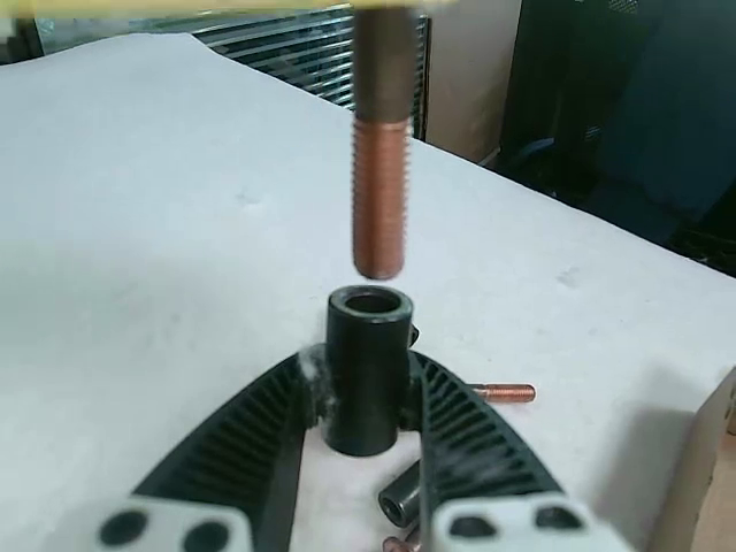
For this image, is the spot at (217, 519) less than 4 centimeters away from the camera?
No.
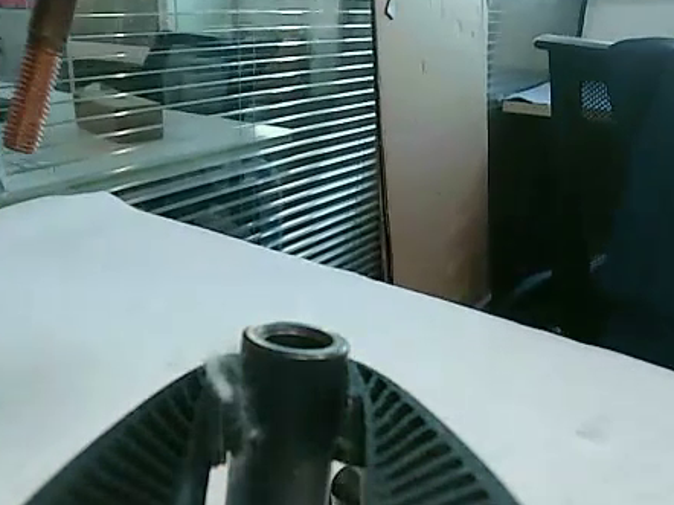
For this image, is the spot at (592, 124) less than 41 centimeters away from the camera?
No.
